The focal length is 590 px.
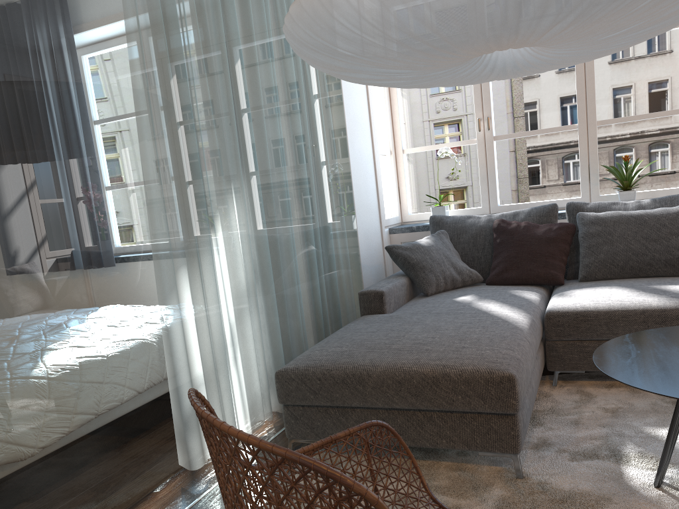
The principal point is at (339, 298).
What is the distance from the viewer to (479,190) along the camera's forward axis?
2343 inches

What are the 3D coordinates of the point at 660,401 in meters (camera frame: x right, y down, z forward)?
(1.43, 0.46, 2.61)

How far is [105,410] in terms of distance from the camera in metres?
1.83

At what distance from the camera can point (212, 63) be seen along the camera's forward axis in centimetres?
241

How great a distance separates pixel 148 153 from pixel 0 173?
1.91 ft

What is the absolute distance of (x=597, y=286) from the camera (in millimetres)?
3170

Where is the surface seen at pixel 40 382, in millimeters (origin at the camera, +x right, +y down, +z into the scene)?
(-826, 231, 1622)

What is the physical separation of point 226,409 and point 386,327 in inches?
32.9

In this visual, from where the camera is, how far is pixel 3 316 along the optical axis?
5.02 feet

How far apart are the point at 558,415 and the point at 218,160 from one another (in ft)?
6.04

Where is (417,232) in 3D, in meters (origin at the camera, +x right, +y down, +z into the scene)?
(0.57, -0.48, 4.29)

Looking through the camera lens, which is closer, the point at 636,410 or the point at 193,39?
the point at 193,39

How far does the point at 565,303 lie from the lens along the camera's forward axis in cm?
294

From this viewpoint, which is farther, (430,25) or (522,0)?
(430,25)

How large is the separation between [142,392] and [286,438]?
3.00ft

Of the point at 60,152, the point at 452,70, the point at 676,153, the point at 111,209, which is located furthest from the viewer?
the point at 676,153

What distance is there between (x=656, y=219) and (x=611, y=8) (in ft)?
6.75

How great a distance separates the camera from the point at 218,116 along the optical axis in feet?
8.00

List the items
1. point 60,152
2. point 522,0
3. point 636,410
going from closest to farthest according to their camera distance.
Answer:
1. point 522,0
2. point 60,152
3. point 636,410

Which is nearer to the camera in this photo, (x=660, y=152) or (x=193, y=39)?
(x=193, y=39)

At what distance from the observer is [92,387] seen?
1.79 meters

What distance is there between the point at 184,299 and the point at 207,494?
0.76 metres

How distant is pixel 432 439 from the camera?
2.19 meters
